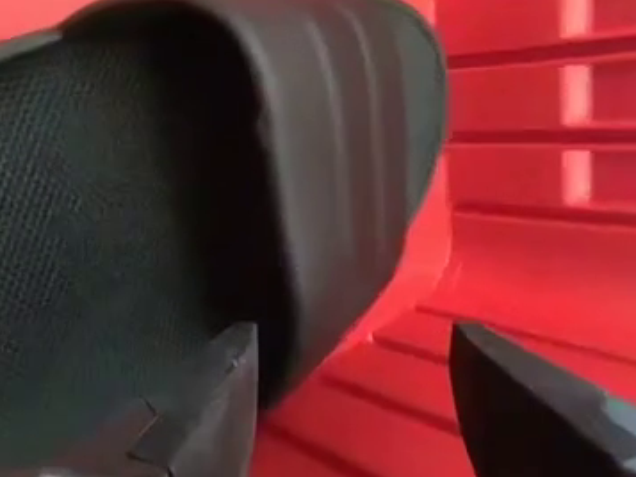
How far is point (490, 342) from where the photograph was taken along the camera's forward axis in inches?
3.68

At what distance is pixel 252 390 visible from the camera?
0.093 metres

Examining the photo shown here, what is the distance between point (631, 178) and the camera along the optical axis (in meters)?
0.205

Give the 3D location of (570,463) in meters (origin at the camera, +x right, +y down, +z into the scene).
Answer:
(0.029, 0.026, 0.067)

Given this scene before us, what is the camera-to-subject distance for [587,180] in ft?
0.705

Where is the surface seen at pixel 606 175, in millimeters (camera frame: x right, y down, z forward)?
(104, -23, 210)

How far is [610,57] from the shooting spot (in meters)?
0.202

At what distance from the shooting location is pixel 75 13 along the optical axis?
0.133 metres

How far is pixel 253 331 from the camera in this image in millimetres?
98

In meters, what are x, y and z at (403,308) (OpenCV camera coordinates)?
(0.035, 0.029, 0.236)

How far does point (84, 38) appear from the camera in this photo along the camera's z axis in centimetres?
13.5

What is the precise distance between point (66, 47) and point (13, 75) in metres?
0.014

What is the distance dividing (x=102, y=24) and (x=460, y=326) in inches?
4.17

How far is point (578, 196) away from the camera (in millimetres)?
218
